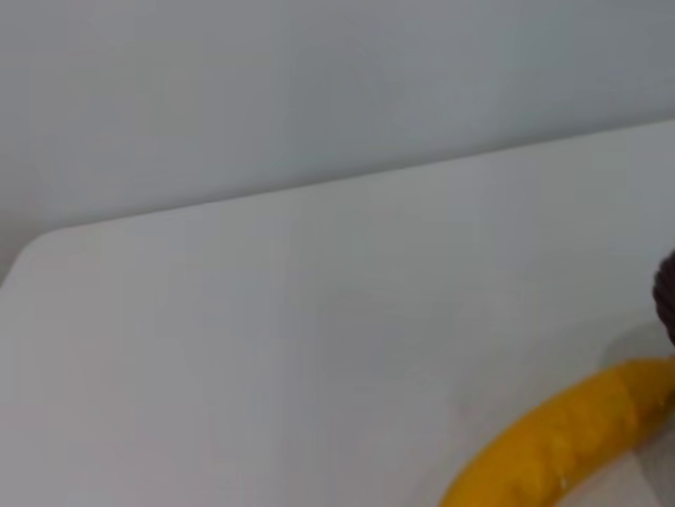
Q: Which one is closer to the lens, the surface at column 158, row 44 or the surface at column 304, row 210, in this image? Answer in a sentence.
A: The surface at column 158, row 44 is in front.
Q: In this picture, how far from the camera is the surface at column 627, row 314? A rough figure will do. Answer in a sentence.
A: Its depth is about 39 cm.
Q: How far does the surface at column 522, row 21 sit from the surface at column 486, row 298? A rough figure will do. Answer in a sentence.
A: They're about 20 cm apart.
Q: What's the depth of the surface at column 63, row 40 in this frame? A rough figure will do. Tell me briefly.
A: Around 43 cm.
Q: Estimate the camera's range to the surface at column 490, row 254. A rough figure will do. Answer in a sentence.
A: The surface at column 490, row 254 sits about 45 cm away.
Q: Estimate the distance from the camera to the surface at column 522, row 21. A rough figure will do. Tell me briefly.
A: Close to 45 cm.
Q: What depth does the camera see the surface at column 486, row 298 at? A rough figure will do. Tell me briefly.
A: 42 cm from the camera.
